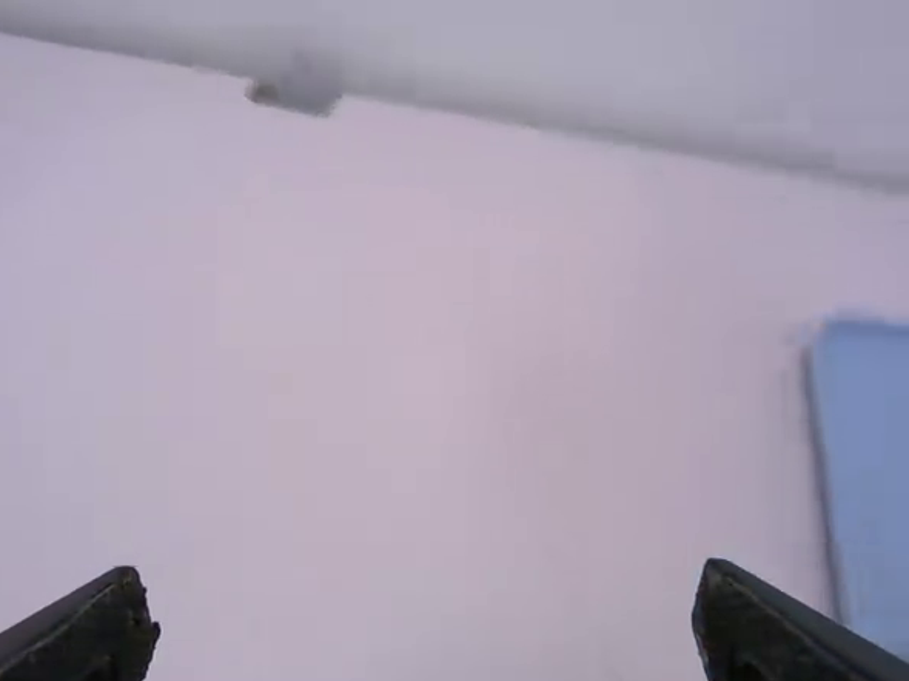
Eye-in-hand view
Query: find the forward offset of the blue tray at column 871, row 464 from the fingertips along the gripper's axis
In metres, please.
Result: About 0.175 metres
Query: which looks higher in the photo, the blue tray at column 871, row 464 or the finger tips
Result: The blue tray at column 871, row 464
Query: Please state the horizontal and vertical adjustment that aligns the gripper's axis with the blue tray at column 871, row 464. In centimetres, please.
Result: 22.0 centimetres right, 9.3 centimetres down
